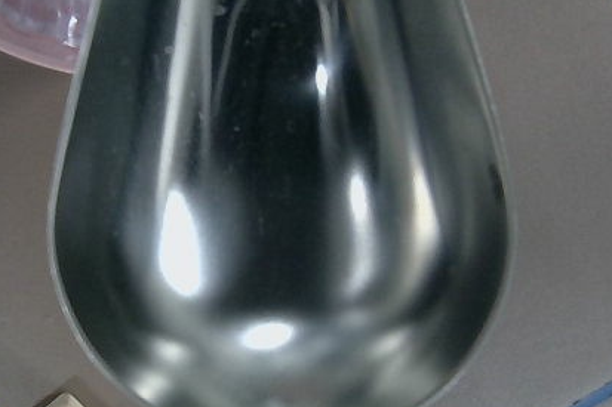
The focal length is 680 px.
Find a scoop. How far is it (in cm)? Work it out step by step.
Position in the image: (279, 225)
Edges: (62, 303), (492, 303)
Size in pixels = 492 - 62 = 430 px
True size ~ 7.9 cm
Depth = focal length * true size / size in pixels = 680 * 7.9 / 430 = 12.5 cm
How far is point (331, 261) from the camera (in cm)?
11.6
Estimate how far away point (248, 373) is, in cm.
11.7
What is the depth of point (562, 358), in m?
0.41
